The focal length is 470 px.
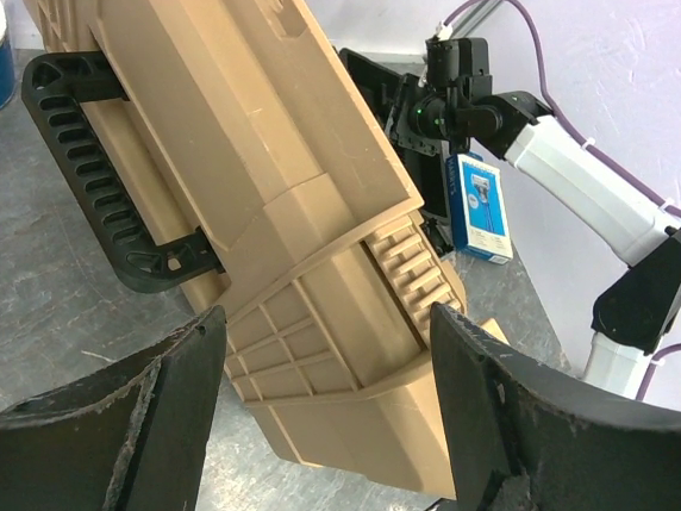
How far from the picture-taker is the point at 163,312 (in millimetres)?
522

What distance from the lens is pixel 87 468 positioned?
0.064 meters

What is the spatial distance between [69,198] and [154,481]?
511 mm

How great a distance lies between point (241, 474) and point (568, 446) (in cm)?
51.3

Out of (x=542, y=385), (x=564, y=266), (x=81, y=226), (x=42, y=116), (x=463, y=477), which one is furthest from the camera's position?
(x=564, y=266)

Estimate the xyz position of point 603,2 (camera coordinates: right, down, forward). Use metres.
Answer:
(0.423, -0.407, 0.750)

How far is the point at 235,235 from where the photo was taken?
22.5 cm

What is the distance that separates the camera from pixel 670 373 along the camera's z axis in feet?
2.589

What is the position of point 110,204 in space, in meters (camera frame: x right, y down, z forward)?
(-0.120, -0.027, 0.240)

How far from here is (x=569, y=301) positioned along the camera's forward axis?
0.891 metres

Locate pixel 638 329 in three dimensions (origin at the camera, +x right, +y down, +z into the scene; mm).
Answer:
(300, 74, 470)

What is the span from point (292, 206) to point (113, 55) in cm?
15.3

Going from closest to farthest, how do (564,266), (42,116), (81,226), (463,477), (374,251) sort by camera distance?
(463,477)
(374,251)
(42,116)
(81,226)
(564,266)

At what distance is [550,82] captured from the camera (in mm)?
840

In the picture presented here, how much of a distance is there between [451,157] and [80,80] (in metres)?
0.728

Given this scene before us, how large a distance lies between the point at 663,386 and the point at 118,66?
93.2cm

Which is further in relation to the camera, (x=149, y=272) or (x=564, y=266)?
(x=564, y=266)

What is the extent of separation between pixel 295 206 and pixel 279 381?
118 mm

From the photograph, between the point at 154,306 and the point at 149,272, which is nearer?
the point at 149,272

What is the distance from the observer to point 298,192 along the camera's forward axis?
18.5cm

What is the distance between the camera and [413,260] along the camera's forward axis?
0.183 metres

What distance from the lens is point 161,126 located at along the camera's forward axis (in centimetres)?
24.0

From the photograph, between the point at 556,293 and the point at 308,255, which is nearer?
the point at 308,255
